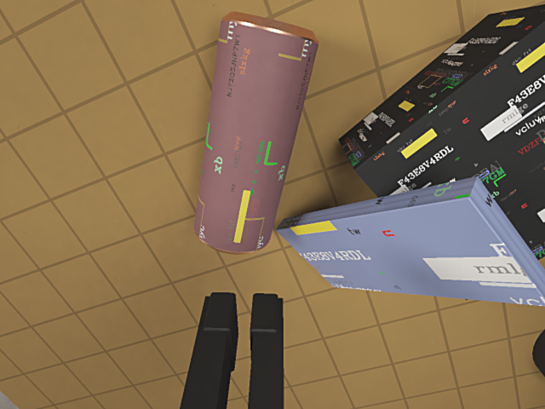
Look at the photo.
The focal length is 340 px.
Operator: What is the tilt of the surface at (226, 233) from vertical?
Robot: 87°
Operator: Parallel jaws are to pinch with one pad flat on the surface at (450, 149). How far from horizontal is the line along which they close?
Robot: 90°
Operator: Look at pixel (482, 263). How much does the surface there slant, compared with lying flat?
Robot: 43°
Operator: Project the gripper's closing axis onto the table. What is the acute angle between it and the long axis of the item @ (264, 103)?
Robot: 79°
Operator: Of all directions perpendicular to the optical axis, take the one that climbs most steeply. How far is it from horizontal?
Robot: 25°
